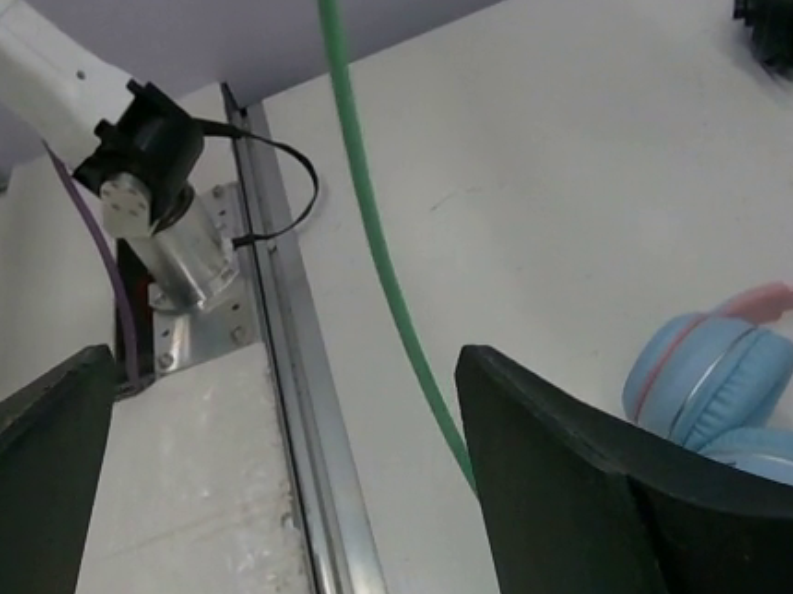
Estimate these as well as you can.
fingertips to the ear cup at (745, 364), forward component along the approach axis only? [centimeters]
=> 9.5 cm
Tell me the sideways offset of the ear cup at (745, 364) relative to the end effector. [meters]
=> 0.209 m to the right
